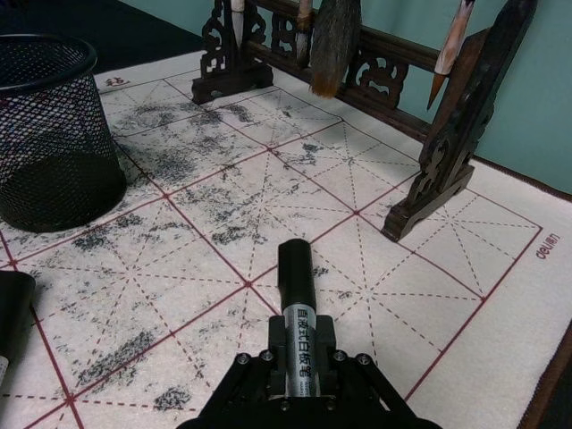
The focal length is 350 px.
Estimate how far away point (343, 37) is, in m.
0.24
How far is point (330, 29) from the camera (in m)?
0.23
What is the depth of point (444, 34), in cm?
31.5
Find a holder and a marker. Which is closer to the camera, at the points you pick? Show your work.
Holder: pixel (54, 135), depth ≈ 19.6 cm
Marker: pixel (295, 295), depth ≈ 16.9 cm
Comparison: 16.9 < 19.6
Answer: marker
